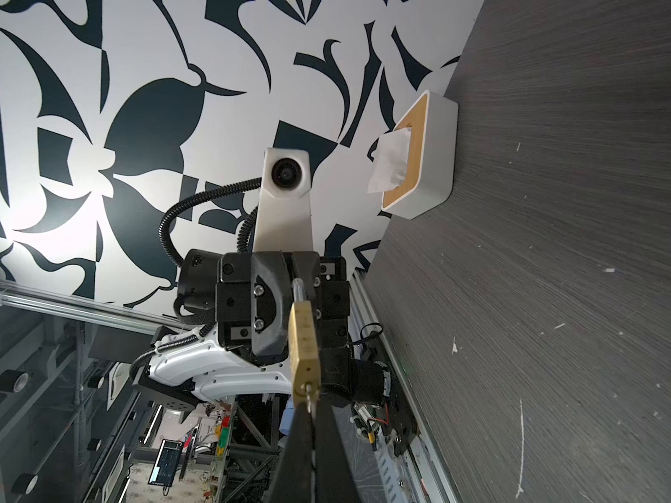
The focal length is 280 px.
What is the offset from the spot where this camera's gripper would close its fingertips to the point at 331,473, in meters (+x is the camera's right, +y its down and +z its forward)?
(0.008, -0.003, -0.028)

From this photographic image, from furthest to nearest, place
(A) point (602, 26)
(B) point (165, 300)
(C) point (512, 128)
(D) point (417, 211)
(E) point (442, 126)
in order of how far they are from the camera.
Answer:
(B) point (165, 300) → (D) point (417, 211) → (E) point (442, 126) → (C) point (512, 128) → (A) point (602, 26)

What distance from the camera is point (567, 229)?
0.28 metres

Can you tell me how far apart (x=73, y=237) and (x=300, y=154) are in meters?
0.70

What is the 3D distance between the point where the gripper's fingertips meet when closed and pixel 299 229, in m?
0.14

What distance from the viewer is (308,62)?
1.832ft

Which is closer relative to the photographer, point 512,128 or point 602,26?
point 602,26

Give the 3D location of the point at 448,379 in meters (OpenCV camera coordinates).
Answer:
(0.142, 0.153, 0.370)

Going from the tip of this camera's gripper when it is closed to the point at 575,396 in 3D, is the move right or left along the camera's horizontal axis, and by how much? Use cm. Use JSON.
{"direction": "right", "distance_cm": 20.2}

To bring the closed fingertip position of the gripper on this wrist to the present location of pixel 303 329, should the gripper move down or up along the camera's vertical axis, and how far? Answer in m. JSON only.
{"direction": "up", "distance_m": 0.025}

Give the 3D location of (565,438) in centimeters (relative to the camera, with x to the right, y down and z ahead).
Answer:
(18.5, 14.2, 24.2)

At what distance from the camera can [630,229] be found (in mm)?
241

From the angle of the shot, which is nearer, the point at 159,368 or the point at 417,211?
the point at 159,368

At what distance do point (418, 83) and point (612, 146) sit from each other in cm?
42.8

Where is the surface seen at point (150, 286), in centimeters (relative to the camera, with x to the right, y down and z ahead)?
(-47.1, 8.4, 67.7)

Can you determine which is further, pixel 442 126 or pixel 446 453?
pixel 442 126

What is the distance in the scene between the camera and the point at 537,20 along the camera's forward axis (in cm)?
38.6

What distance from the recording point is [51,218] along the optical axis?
22.61 inches

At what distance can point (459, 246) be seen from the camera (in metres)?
0.42

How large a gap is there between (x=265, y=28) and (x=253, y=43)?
0.107 feet

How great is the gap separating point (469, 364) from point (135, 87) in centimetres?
70.7

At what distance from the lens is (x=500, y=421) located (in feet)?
0.96

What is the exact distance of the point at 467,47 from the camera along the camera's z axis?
523mm

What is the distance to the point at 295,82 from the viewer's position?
1.862ft

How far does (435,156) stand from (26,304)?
3.117 ft

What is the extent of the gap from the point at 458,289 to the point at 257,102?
0.49m

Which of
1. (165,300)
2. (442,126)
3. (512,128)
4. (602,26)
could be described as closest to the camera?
(602,26)
